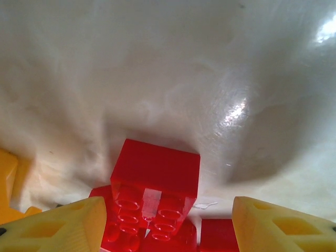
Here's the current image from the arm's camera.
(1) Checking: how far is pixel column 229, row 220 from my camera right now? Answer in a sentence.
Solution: I'd estimate 128 mm.
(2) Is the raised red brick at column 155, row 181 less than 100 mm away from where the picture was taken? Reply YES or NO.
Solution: YES
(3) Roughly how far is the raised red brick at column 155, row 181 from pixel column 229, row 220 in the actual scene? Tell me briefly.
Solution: About 78 mm apart.
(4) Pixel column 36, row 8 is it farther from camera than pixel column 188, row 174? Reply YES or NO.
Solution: NO
